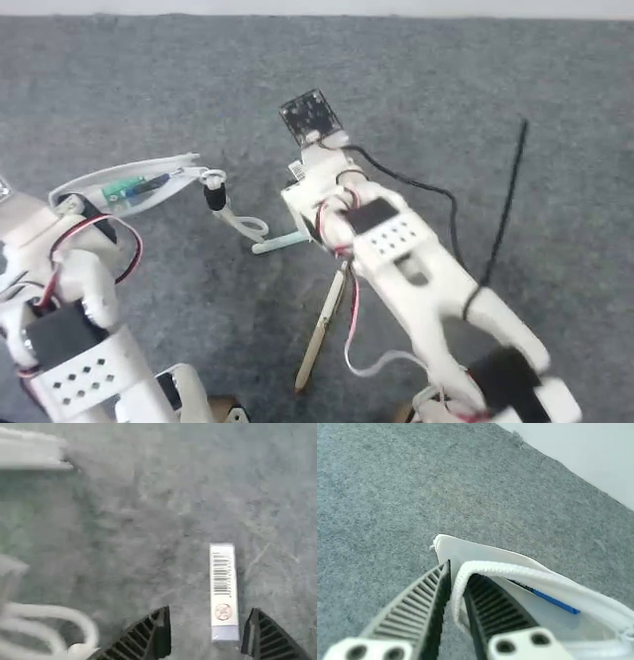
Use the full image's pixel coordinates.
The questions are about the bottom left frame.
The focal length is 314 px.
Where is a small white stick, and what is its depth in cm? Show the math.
Position in the image: (223, 594)
Edges: (221, 543), (225, 640)
Size in pixels = sqrt((225 - 221)^2 + (640 - 543)^2) = 97 px
Real size: about 6.4 cm
Distance from the camera = focal length * real size / size in pixels = 314 * 6.4 / 97 = 20.7 cm
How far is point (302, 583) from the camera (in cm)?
20.7
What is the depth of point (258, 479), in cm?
23.5
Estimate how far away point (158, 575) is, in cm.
21.2
